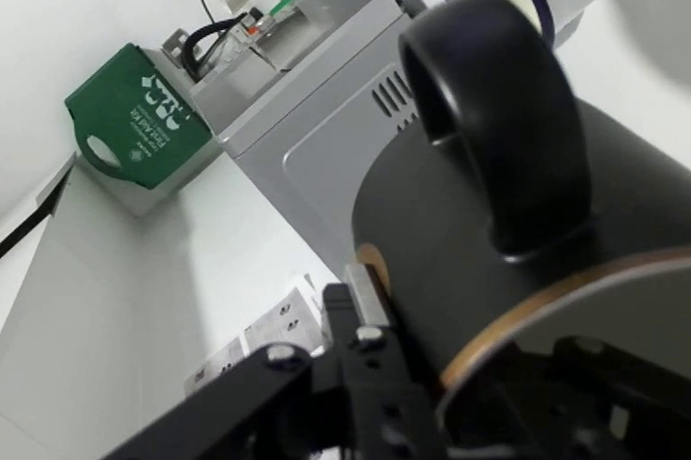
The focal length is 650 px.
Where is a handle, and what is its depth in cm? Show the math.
Pixel: (484, 73)
Edges: (451, 1), (553, 239)
Apparent size = sqrt((553 - 451)**2 + (239 - 1)**2) = 259 px
Actual size ~ 4.8 cm
Depth = focal length * actual size / apparent size = 650 * 4.8 / 259 = 12.0 cm
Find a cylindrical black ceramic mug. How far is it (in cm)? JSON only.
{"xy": [541, 234], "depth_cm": 11.6}
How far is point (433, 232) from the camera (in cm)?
13.9
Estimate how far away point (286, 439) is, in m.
0.117
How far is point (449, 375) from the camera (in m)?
0.116
